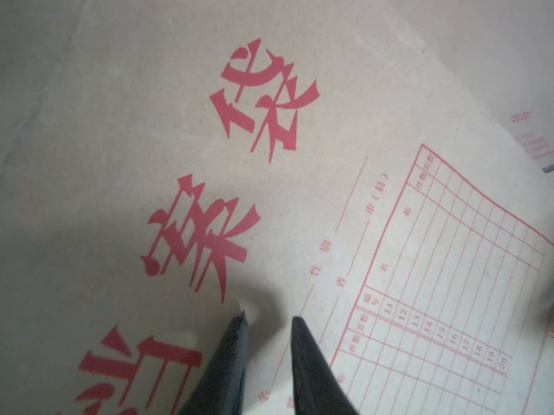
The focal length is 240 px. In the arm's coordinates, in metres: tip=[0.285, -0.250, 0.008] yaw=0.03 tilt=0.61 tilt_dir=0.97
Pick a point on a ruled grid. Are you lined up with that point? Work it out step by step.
Ruled grid: at (446, 276)
Where the gripper would land if lowered straight down: (268, 331)
Error right in the image ~ 0.102 m
Error up in the image ~ 0.011 m
Image right, in the arm's axes = (cos(yaw), sin(yaw)) = (cos(0.03), sin(0.03)) = (1.000, 0.030)
Image up, in the arm's axes = (-sin(yaw), cos(yaw)) = (-0.030, 1.000)
Move = error right * image right + error up * image up = 0.102 * (1.000, 0.030) + 0.011 * (-0.030, 1.000) = (0.102, 0.014) m
Goal = tip + move = (0.285, -0.250) + (0.102, 0.014) = (0.387, -0.236) m
Distance to move = sqrt(0.102**2 + 0.014**2) = 0.103 m
Lined up (within 0.02 m)? 0.103 >= 0.02, so no
